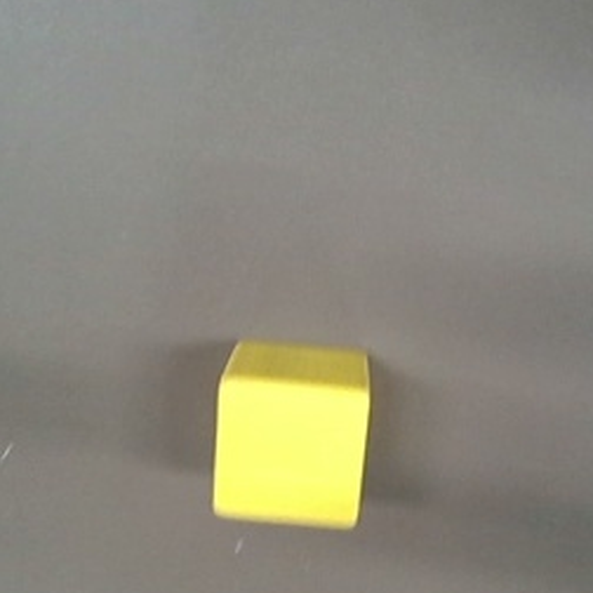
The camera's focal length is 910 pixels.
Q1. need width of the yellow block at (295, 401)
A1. About 4.9 centimetres.

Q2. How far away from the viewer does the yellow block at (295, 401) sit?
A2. About 30.2 centimetres.

